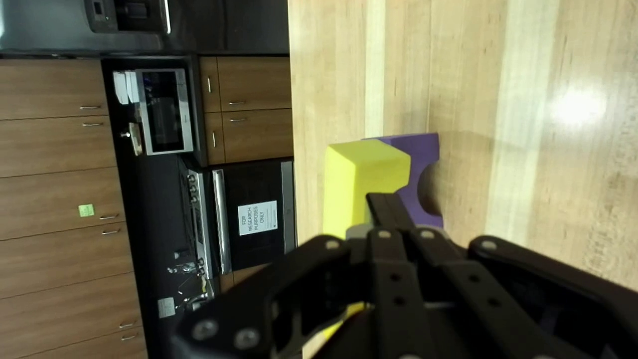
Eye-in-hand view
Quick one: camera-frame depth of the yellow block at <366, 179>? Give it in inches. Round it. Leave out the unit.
8
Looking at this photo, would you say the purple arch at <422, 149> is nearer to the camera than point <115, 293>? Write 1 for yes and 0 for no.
1
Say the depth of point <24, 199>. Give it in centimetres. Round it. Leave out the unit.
228
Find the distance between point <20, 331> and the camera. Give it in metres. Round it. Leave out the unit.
2.43
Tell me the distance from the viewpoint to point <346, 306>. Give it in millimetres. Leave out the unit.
124
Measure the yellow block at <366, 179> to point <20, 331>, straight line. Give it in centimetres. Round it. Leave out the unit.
318
